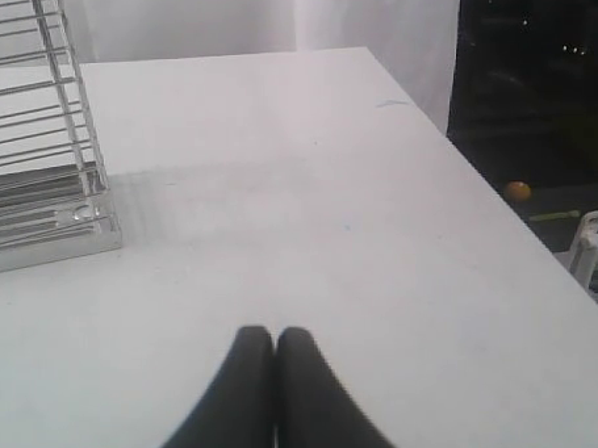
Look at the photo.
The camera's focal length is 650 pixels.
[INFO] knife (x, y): no knife in this image
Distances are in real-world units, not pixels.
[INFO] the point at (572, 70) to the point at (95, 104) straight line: 1434 millimeters
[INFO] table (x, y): (398, 258)
